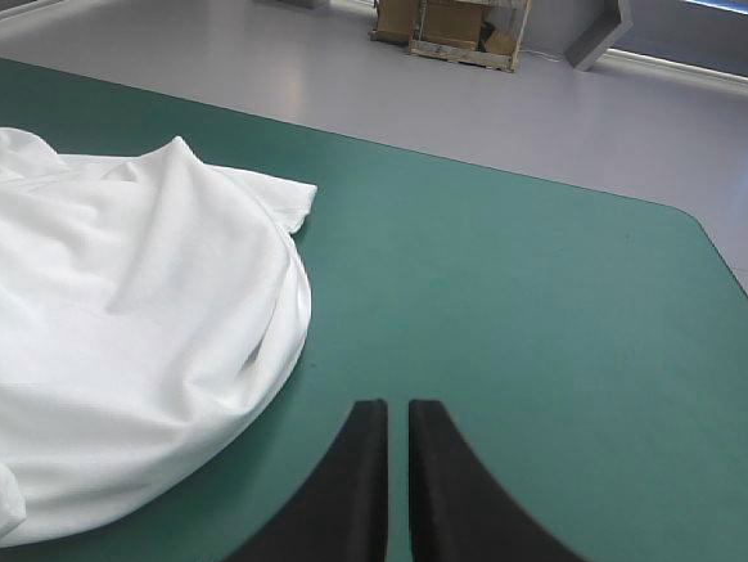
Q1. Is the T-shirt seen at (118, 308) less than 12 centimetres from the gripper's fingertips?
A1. No.

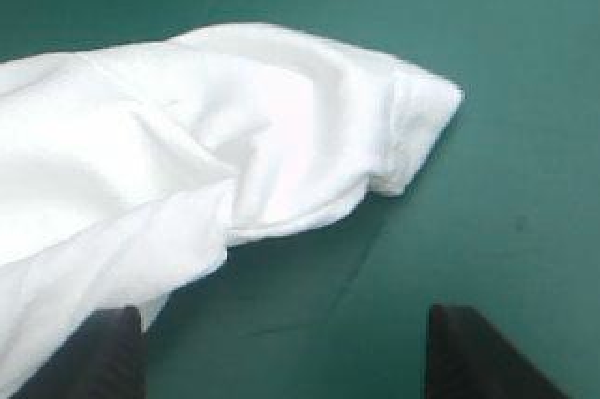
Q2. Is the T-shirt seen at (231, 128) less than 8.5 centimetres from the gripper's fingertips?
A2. No.

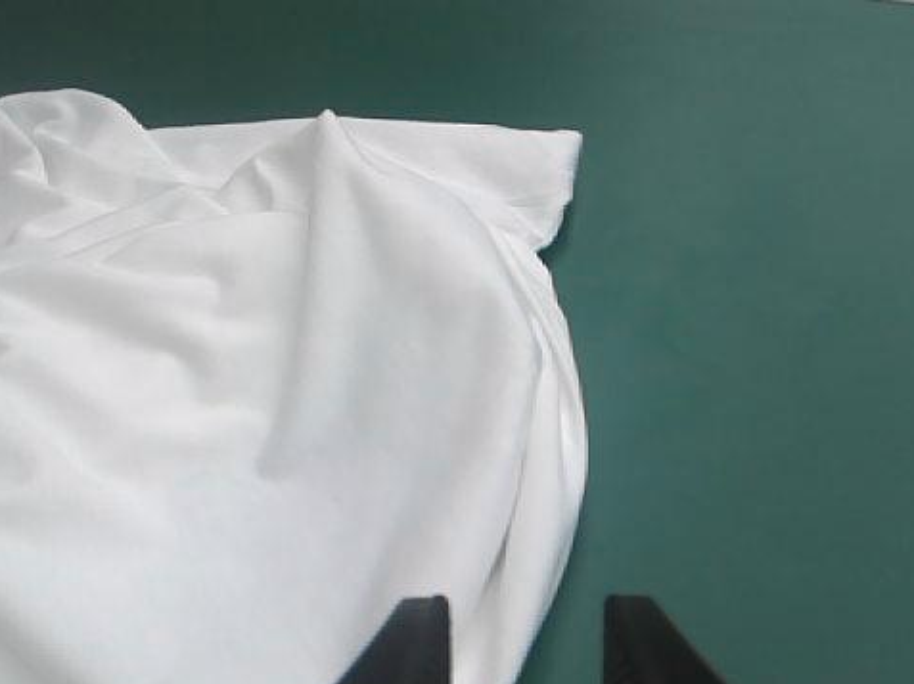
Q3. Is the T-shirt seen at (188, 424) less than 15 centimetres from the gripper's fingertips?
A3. No.

